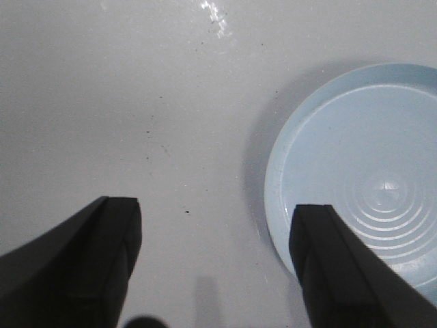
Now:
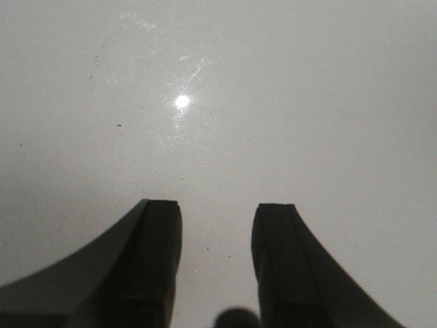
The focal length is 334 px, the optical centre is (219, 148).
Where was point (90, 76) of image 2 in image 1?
[147, 158]
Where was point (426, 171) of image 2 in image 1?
out of view
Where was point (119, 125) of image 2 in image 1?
[189, 212]
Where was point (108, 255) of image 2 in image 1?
on the gripper
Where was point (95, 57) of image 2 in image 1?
[147, 132]
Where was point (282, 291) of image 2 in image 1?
on the gripper
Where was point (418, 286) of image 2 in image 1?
out of view
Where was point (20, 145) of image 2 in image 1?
hidden
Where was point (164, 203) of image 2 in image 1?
on the gripper
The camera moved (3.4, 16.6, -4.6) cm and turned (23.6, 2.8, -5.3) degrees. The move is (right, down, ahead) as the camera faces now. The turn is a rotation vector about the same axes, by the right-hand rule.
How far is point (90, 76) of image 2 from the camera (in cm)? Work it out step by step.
Same point in image 1: (147, 158)
Lens distortion: small
Without the rotation = (147, 158) rotated by (-23.6, -2.8, 5.3) degrees = (114, 298)
Disparity in y = 298 - 76 = 222 px
Pixels from centre = 298 - 148 = 150 px
Depth = (focal length * move down - pixels from centre * move ahead) / disparity = (334 * 16.6 - 150 * (-4.6)) / 222 = (5544.4 - (-690)) / 222 = 6234.4 / 222 = 28.1 cm
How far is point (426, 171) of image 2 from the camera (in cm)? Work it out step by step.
Same point in image 1: out of view, so can't triangulate
Estimated depth: about 25.5 cm
